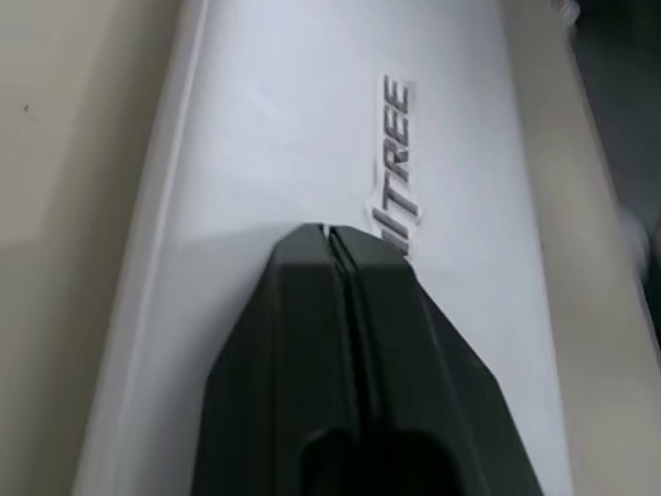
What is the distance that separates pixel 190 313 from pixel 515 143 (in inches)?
3.84

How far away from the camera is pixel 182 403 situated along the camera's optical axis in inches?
3.01

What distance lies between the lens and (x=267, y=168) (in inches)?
3.95

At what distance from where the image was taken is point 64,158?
0.117 metres

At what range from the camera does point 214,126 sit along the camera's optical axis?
3.86 inches

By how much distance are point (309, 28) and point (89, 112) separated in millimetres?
49

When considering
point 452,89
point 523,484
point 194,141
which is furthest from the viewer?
point 452,89

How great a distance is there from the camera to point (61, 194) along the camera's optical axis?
0.378 ft

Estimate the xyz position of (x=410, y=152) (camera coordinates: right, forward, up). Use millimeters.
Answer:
(16, 123, 19)

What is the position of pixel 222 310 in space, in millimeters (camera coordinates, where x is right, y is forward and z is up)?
(-15, 84, -9)

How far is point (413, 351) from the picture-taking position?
66 mm

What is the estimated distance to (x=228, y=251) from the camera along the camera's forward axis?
90mm

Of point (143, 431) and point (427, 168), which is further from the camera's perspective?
point (427, 168)

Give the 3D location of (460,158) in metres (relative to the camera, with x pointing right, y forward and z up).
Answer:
(0.028, 0.132, 0.019)

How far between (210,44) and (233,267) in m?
0.044

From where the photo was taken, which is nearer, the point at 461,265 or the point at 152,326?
the point at 152,326

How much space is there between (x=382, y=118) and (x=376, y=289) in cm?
5.9

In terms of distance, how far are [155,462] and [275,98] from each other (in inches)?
2.52

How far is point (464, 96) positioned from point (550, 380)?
65 mm

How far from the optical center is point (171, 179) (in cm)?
9.2

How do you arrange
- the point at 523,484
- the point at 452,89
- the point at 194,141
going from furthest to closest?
the point at 452,89 > the point at 194,141 > the point at 523,484

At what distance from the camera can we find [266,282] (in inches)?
2.86
